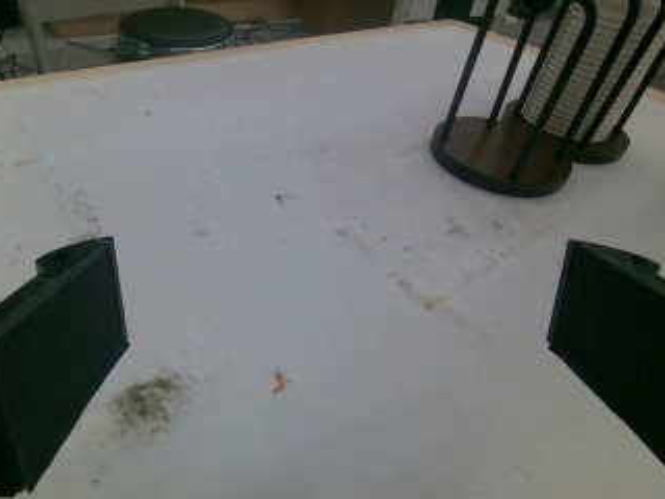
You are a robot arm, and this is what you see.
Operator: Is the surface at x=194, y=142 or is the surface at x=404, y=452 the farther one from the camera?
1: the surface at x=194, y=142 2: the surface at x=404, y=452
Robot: 1
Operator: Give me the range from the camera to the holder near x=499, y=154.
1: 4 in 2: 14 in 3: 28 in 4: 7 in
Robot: 2
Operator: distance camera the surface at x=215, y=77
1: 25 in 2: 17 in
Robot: 2
